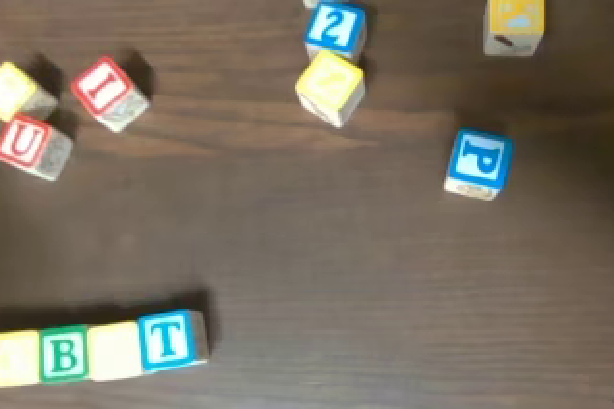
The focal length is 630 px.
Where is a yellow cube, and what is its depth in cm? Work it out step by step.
Location: (331, 81)
Endpoints: (306, 70), (359, 105)
Apparent size = sqrt((359 - 306)^2 + (105 - 70)^2) = 64 px
True size ≈ 3.8 cm
Depth = focal length * true size / apparent size = 630 * 3.8 / 64 = 37.4 cm
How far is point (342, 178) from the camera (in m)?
0.383
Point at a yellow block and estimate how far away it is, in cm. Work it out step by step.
Location: (18, 344)
Endpoints: (15, 332), (15, 384)
Apparent size = 384 - 332 = 52 px
True size ≈ 2.9 cm
Depth = focal length * true size / apparent size = 630 * 2.9 / 52 = 35.1 cm
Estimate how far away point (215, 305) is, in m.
0.378
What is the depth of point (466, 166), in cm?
34.3
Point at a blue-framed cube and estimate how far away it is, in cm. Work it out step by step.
Location: (477, 172)
Endpoints: (472, 195), (488, 133)
Apparent size = sqrt((488 - 472)^2 + (195 - 133)^2) = 64 px
True size ≈ 3.5 cm
Depth = focal length * true size / apparent size = 630 * 3.5 / 64 = 34.5 cm
